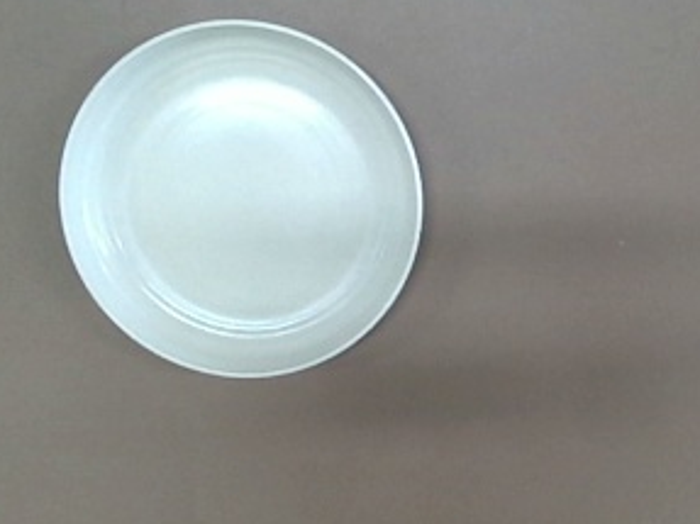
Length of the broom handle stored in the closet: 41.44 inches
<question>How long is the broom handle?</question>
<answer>41.44 inches</answer>
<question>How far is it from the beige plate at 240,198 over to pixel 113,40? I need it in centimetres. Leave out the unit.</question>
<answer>11</answer>
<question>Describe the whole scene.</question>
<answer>A round, pale plate with a glossy finish sits empty on a plain brownish-grey surface. It is in the upper left part of the view, and light reflects off its inner surface. The rest of the surface is bare apart from soft shadows and a tiny pale speck on the right.</answer>
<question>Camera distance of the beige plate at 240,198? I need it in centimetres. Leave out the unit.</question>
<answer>55</answer>
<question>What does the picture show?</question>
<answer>The picture shows an empty, pale round plate on a plain brownish-grey surface.</answer>
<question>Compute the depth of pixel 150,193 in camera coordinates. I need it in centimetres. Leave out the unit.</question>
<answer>55</answer>
